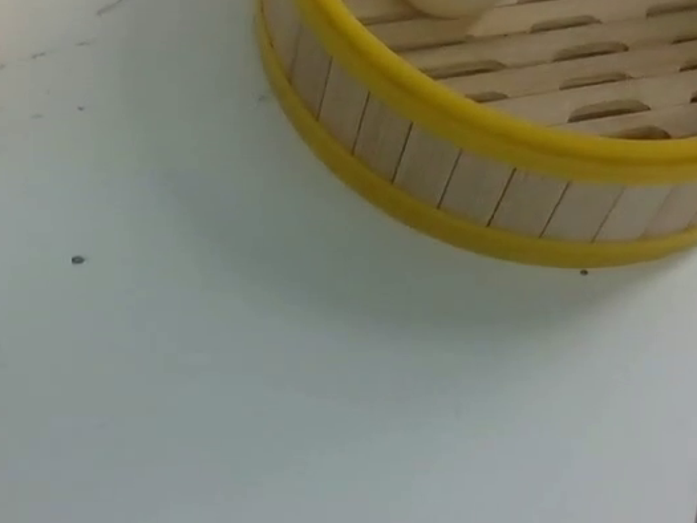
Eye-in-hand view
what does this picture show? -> it shows part of a round wooden-slatted container with yellow rims on a pale surface, with a bit of a pale rounded object inside.
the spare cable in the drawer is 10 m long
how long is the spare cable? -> 10 m
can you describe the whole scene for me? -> a round, basket-like container with pale wooden slat sides and yellow rims sits at the upper right, partly cut off by the frame. its slatted base has elongated openings, and part of a pale rounded object shows inside it at the top. the rest of the view is a plain whitish surface with a few small dark specks and a soft shadow.
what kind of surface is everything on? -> a plain whitish surface
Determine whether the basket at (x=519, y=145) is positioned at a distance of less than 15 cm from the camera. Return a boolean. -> false
